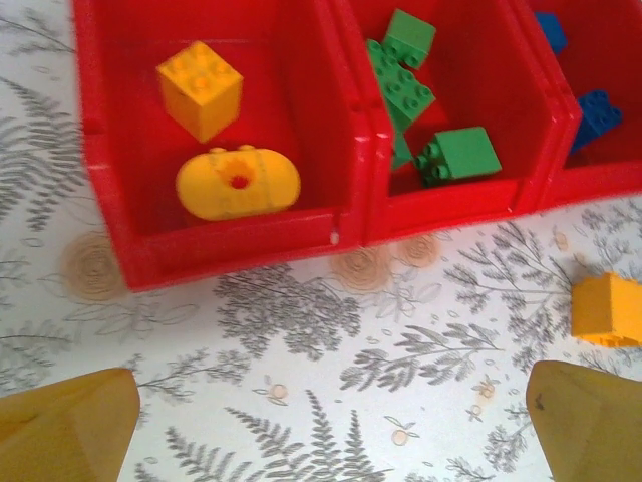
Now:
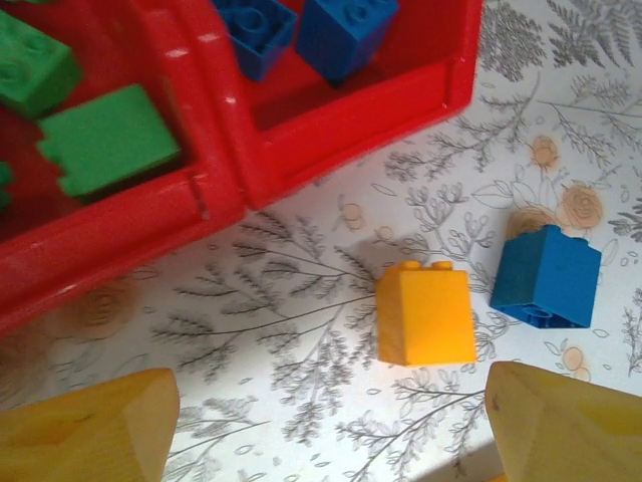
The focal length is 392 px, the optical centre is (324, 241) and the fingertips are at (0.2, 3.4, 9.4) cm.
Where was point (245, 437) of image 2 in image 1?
[490, 355]
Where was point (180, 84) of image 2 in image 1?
[549, 135]
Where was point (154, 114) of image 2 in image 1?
[491, 146]
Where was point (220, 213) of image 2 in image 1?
[519, 209]
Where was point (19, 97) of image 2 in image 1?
[411, 118]
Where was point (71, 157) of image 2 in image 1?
[448, 155]
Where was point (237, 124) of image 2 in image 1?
[557, 162]
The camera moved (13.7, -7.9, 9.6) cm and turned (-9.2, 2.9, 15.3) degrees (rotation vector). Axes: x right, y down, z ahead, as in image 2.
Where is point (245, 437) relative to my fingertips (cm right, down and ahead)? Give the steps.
Same point in image 1: (490, 355)
Lens distortion: small
With the camera's turn undone = (490, 355) rotated by (9.2, -2.9, -15.3) degrees = (478, 246)
Shift in x = 478 - 245 = 233 px
Pixels from centre = 478 - 324 = 154 px
Depth = (focal length · move right - pixels from centre · move ahead) / shift = (392 · 13.7 - 154 · 9.6) / 233 = (5370.4 - 1478.4) / 233 = 3892 / 233 = 16.7 cm
Right of the camera = (x - centre x) · depth / focal length = (245 - 324) · 16.7 / 392 = -3.4 cm
Down from the camera = (y - centre y) · depth / focal length = (437 - 241) · 16.7 / 392 = 8.3 cm
From the fingertips = (right, down, depth) - fingertips = (-3.4, 8.3, 16.7) - (0.2, 3.4, 9.4) = (-3.6, 4.9, 7.3) cm
Between the fingers? no
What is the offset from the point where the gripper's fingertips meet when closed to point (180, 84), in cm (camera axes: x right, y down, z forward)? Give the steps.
Same point in image 1: (549, 135)
Lens distortion: small
With the camera's turn undone = (549, 135) rotated by (9.2, -2.9, -15.3) degrees = (493, 11)
Shift in x = 493 - 180 = 313 px
Pixels from centre = 493 - 324 = 169 px
Depth = (focal length · move right - pixels from centre · move ahead) / shift = (392 · 13.7 - 169 · 9.6) / 313 = (5370.4 - 1622.4) / 313 = 3748 / 313 = 12.0 cm
Right of the camera = (x - centre x) · depth / focal length = (180 - 324) · 12.0 / 392 = -4.4 cm
Down from the camera = (y - centre y) · depth / focal length = (84 - 241) · 12.0 / 392 = -4.8 cm
From the fingertips = (right, down, depth) - fingertips = (-4.4, -4.8, 12.0) - (0.2, 3.4, 9.4) = (-4.6, -8.2, 2.6) cm
Between the fingers? no
